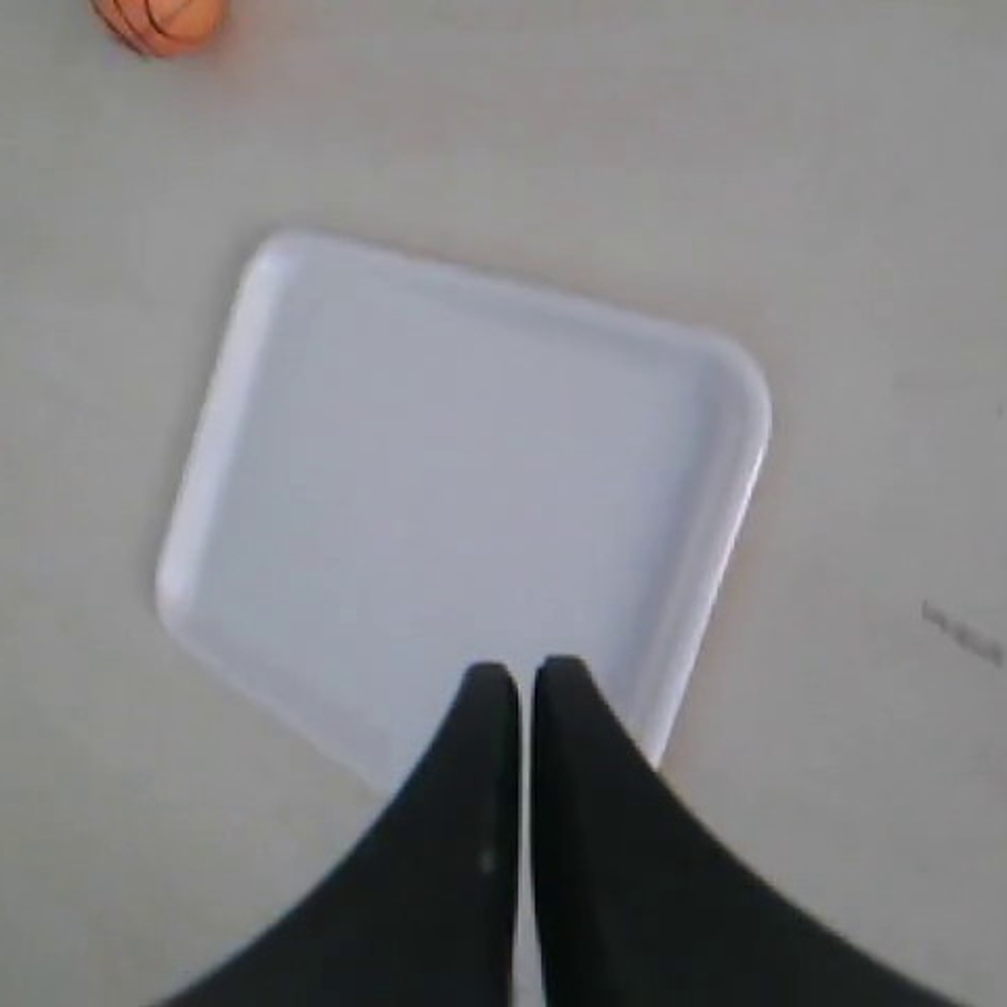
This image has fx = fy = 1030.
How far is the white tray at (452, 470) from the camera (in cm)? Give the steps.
Physical size ≈ 18.4 cm
Opposite edges: (381, 787), (524, 289)
Size in the image = √((524 - 381)² + (787 - 289)²) = 518 px
Distance from the camera = focal length × physical size / size in the image = 1030 × 18.4 / 518 = 36.6 cm
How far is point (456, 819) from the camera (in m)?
0.08
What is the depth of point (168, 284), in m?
0.49
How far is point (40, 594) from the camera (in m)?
0.52
